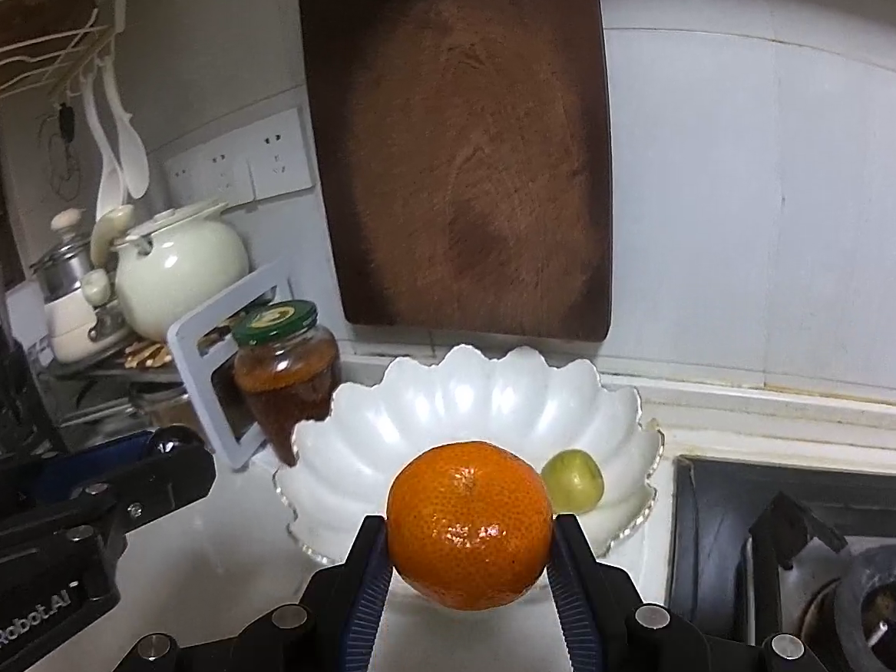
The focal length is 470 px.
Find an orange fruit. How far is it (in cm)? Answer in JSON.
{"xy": [468, 510], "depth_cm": 10.4}
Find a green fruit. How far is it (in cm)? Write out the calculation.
Location: (570, 475)
Edges: (562, 451), (584, 511)
Span in the image = sqrt((584 - 562)^2 + (511 - 451)^2) = 64 px
Real span ≈ 4.6 cm
Distance = focal length * real span / span in the image = 470 * 4.6 / 64 = 33.8 cm
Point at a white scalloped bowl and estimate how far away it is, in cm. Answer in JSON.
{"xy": [537, 409], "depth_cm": 43.6}
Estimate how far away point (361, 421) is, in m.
0.420
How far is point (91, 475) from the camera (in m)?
0.124
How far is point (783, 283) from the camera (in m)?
0.330
